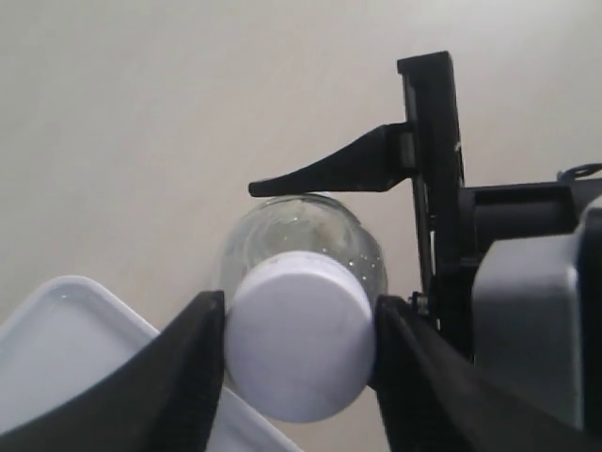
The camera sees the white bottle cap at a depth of 10.2cm.
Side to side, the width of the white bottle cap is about 3.4cm.
